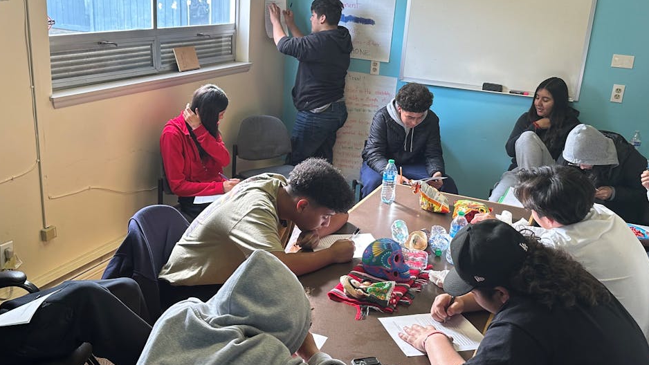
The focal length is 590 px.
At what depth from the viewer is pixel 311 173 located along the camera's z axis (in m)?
2.06

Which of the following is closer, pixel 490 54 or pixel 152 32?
pixel 152 32

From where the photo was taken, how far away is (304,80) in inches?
177

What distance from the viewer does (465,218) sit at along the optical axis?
2.62 m

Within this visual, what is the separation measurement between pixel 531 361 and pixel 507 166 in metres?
3.29

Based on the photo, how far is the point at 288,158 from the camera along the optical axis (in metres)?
4.58

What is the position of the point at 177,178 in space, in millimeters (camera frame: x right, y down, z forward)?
(-834, -26, 3322)

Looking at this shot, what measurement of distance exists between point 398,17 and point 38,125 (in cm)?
275

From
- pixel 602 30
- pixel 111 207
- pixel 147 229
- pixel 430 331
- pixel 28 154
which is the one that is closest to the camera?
pixel 430 331

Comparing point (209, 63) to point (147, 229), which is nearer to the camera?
point (147, 229)

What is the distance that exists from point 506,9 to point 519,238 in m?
3.10

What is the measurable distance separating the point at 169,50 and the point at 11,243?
1586 millimetres

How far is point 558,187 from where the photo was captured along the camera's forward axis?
2047 millimetres

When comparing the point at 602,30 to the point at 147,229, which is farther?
the point at 602,30

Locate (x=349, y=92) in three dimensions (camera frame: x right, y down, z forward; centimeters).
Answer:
(20, -73, 474)

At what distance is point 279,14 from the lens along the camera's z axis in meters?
4.54

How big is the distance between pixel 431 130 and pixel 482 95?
64cm

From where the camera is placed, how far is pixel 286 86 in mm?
4961

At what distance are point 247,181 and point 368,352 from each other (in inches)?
33.7

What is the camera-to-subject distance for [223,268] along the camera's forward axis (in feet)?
6.71

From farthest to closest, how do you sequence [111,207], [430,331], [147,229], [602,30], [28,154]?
[602,30]
[111,207]
[28,154]
[147,229]
[430,331]

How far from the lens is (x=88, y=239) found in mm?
3252

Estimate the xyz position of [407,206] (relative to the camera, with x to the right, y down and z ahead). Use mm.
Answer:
(398, 115, 2823)
